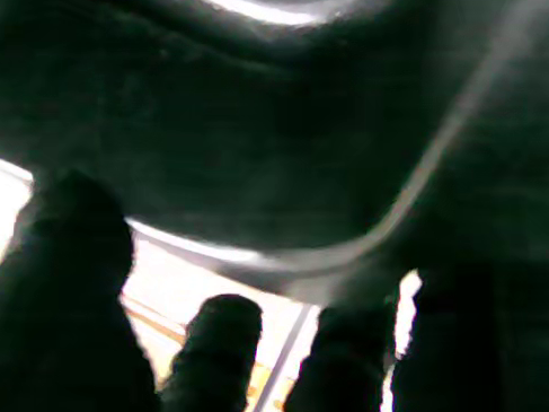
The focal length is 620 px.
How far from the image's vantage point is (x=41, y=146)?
14.1 centimetres

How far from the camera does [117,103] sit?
145mm

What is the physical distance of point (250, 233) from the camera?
0.126 m

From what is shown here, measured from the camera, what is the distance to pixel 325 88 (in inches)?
5.45

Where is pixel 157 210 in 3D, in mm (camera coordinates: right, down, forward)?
(-25, 1, 132)

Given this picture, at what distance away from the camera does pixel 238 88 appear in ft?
0.480

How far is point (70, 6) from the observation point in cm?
15.4

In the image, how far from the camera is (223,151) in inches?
5.46

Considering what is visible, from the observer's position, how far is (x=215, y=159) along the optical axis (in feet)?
0.452

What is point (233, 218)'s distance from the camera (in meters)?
0.129
